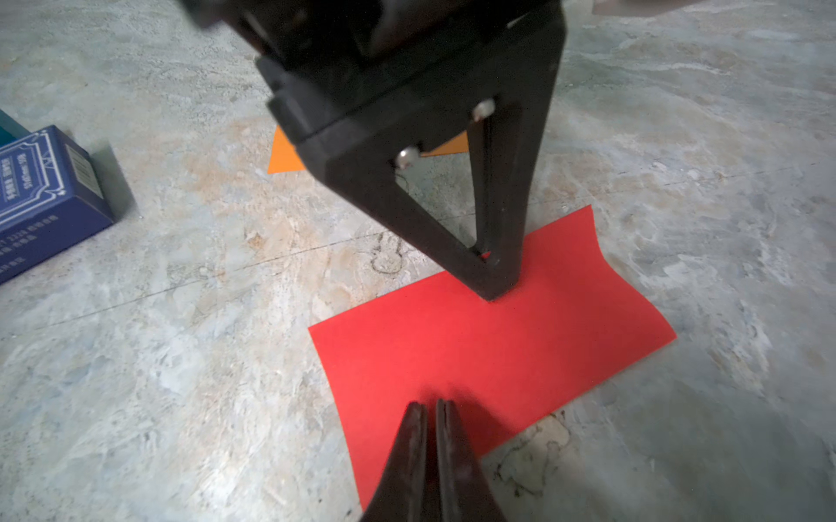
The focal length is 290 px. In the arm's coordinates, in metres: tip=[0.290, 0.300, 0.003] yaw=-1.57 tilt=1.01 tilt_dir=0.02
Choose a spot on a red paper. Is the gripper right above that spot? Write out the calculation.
Red paper: pixel (475, 357)
Spot straight below the gripper: (427, 425)
Gap right in the image ≈ 0.017 m
Gap up in the image ≈ 0.021 m
Image right, in the arm's axes = (cos(yaw), sin(yaw)) = (cos(-1.57), sin(-1.57)) = (0.001, -1.000)
Image up, in the arm's axes = (-sin(yaw), cos(yaw)) = (1.000, 0.001)
Move = gap right × image right + gap up × image up = 0.017 × (0.001, -1.000) + 0.021 × (1.000, 0.001) = (0.021, -0.017) m
Target = tip + move = (0.290, 0.300) + (0.021, -0.017) = (0.311, 0.283) m
Length of the move = √(0.021² + (-0.017)²) = 0.027 m
Lined up (within 0.02 m)? 0.027 ≥ 0.02, so no
